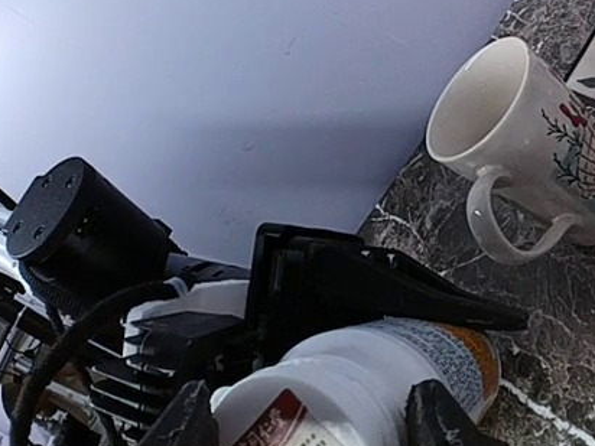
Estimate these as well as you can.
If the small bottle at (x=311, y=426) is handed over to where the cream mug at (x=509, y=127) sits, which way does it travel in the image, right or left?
Right
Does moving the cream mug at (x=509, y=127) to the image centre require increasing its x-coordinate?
No
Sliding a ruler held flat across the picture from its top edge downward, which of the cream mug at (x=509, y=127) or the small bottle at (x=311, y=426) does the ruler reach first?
The cream mug
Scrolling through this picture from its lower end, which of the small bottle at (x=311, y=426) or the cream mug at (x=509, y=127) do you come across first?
The small bottle
